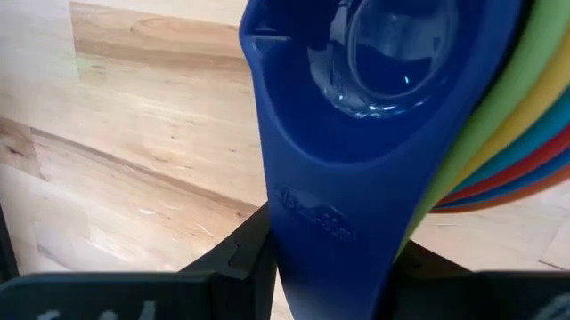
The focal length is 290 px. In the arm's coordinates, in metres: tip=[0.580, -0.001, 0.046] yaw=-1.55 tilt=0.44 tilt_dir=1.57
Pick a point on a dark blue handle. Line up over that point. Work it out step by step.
Dark blue handle: at (321, 222)
Where the gripper would land: (337, 174)
Error right in the picture ≈ 0.014 m (as if seen from straight overhead; perspective puts the point's pixel left of the landing spot)
Error up in the picture ≈ 0.018 m (as if seen from straight overhead; perspective puts the point's pixel below the landing spot)
Picture right, in the arm's axes = (cos(yaw), sin(yaw)) = (cos(-1.55), sin(-1.55)) = (0.021, -1.000)
Picture up, in the arm's axes = (-sin(yaw), cos(yaw)) = (1.000, 0.021)
Move = error right * picture right + error up * picture up = 0.014 * (0.021, -1.000) + 0.018 * (1.000, 0.021) = (0.018, -0.014) m
Goal = tip + move = (0.580, -0.001) + (0.018, -0.014) = (0.598, -0.015) m
Length of the move = sqrt(0.018^2 + (-0.014)^2) = 0.023 m
Lined up before moving (within 0.02 m)? 0.023 >= 0.02, so no
